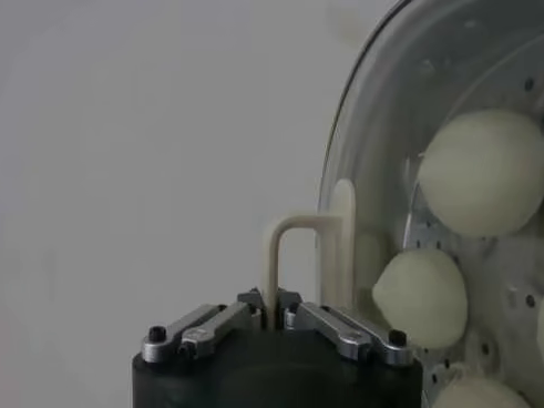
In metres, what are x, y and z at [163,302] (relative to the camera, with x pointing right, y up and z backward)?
(-0.145, -0.130, -0.477)

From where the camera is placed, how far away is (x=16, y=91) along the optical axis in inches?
17.74

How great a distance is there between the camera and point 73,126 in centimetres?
46.5

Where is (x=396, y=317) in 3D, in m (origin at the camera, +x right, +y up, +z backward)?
(0.090, -0.082, -0.269)

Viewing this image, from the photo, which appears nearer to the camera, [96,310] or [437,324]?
[437,324]

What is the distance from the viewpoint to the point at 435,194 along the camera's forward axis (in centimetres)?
23.7

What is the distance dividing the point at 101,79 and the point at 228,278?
12.44 inches

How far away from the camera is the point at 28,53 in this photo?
454 millimetres

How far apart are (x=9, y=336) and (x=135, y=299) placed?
162 mm

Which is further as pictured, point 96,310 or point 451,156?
point 96,310

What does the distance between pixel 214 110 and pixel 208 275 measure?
0.738ft

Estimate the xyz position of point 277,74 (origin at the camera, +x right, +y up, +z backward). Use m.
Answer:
(0.007, 0.181, -0.513)

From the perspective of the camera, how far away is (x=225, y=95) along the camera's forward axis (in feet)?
1.641

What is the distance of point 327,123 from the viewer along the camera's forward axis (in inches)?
20.51

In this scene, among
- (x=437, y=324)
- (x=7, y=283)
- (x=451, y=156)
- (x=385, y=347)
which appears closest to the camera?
(x=385, y=347)

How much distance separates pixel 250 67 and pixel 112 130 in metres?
0.207

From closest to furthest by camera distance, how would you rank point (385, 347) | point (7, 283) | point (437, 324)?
point (385, 347), point (437, 324), point (7, 283)

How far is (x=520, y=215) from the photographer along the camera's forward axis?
18.9cm

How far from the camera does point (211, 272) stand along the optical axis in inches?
19.29

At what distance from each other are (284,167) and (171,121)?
16.7cm

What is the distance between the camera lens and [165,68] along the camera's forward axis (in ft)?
1.594

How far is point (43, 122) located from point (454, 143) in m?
0.474

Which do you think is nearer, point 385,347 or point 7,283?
point 385,347
